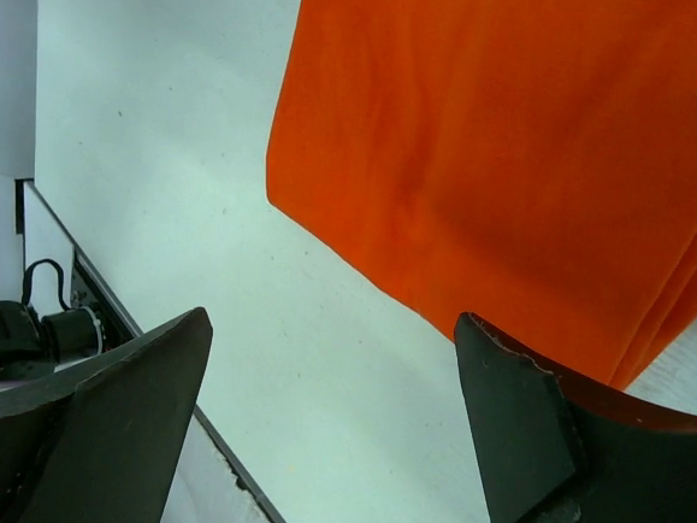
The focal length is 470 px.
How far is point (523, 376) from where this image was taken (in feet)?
0.302

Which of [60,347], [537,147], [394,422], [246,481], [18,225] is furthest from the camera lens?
[18,225]

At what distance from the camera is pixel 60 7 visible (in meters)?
0.548

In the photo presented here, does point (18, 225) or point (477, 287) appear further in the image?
point (18, 225)

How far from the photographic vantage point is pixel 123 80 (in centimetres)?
47.0

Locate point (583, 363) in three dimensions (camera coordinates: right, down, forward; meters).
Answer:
(0.096, 0.042, 0.191)

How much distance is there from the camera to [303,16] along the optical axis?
25.3cm

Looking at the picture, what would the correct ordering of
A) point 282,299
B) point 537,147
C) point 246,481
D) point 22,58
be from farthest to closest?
point 22,58 > point 246,481 > point 282,299 > point 537,147

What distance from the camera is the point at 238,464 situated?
42.8 centimetres

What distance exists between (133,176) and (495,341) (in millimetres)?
467

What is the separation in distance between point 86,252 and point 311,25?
1.617 feet

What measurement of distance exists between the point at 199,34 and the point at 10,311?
1.191 ft

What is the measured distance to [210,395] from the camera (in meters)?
0.445

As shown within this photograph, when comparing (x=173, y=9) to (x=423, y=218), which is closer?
(x=423, y=218)

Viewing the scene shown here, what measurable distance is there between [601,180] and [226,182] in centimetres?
28.0

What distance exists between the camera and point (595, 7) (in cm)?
16.4

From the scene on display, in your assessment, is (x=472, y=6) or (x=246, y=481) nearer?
(x=472, y=6)

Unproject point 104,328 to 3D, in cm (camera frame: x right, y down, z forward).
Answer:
(-29.8, 8.1, 57.1)

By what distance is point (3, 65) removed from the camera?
2.099ft

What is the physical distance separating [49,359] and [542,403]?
1.901ft

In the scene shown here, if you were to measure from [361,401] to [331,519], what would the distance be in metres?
0.111

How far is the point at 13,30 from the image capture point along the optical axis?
2.058 ft

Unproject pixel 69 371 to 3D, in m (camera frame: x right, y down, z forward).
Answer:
(-0.056, 0.022, 0.094)
